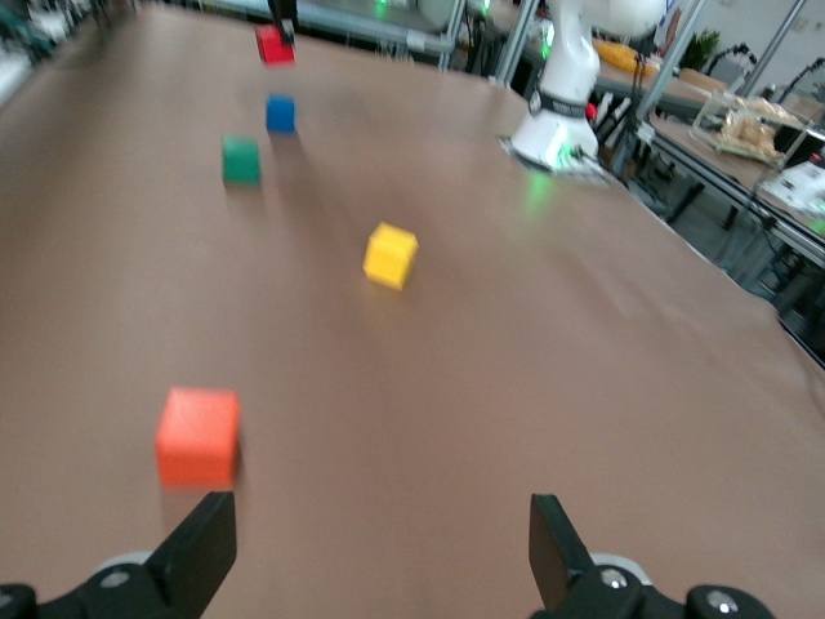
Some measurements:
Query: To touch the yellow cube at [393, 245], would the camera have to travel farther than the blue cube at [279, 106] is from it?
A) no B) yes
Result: A)
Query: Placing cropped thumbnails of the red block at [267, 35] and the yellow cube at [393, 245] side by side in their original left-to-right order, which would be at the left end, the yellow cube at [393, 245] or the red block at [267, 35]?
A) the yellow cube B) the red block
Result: B)
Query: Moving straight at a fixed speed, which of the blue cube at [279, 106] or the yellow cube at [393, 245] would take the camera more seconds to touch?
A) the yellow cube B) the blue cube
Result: B)
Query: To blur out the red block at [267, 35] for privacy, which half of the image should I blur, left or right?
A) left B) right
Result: A)
